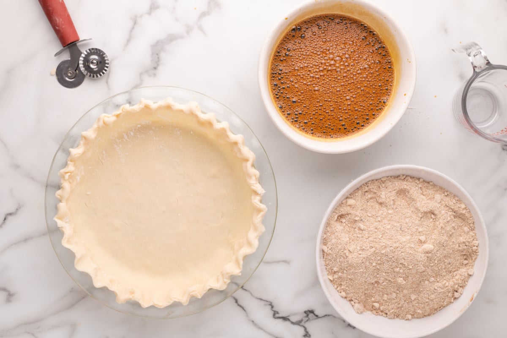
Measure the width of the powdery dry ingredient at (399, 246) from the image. About 17.6 cm
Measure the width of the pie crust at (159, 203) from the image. About 23.2 cm
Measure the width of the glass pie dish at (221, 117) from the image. About 26.4 cm
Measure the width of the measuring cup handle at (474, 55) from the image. About 2.1 cm
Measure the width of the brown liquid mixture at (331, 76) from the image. About 14.0 cm
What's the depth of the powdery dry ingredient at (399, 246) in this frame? About 60.5 cm
